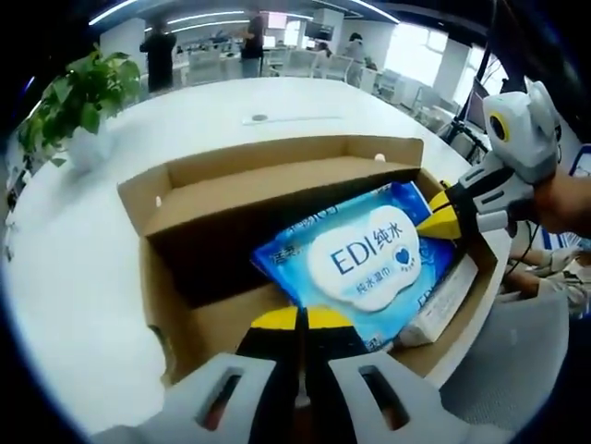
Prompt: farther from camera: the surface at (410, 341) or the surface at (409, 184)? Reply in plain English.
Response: Of the surface at (410, 341) and the surface at (409, 184), the one farther from the camera is the surface at (409, 184).

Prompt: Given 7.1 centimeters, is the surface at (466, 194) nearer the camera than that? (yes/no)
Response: no

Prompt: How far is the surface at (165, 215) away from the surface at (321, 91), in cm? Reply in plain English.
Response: distance from the surface at (165, 215) to the surface at (321, 91) is roughly 81.0 centimeters

